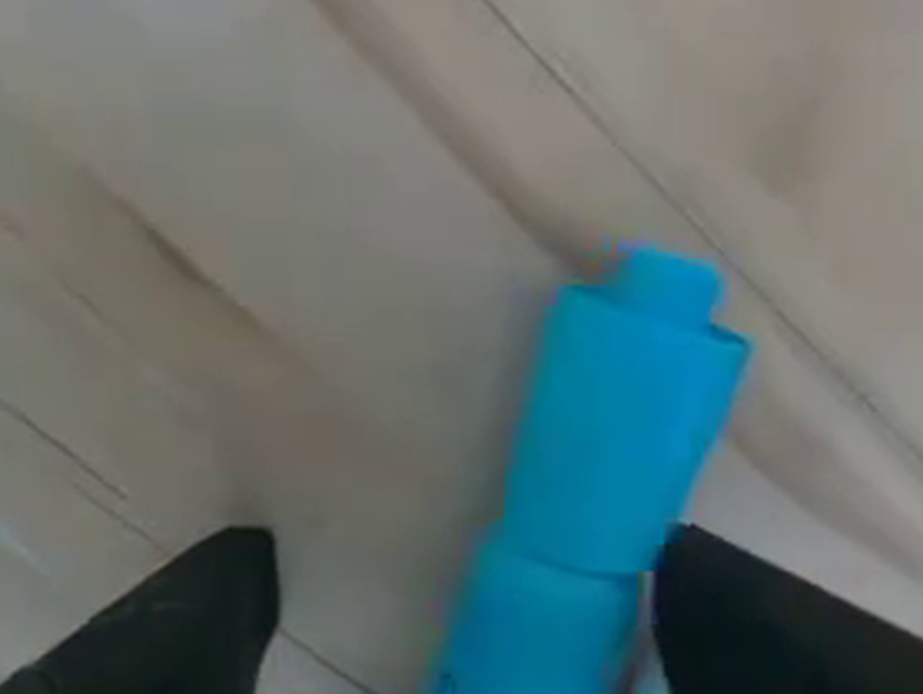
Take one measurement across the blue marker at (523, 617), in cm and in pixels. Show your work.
True span: about 1.7 cm
Opposite edges: (460, 596), (630, 654)
Apparent span = sqrt((630 - 460)^2 + (654 - 596)^2) = 180 px
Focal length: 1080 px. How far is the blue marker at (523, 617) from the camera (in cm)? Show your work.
Depth = focal length * true span / apparent span = 1080 * 1.7 / 180 = 10.2 cm
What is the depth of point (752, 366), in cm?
10.8
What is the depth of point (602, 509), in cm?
9.6
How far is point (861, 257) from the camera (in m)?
0.106
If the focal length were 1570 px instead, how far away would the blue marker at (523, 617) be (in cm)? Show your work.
Depth = focal length * true span / apparent span = 1570 * 1.7 / 180 = 14.8 cm
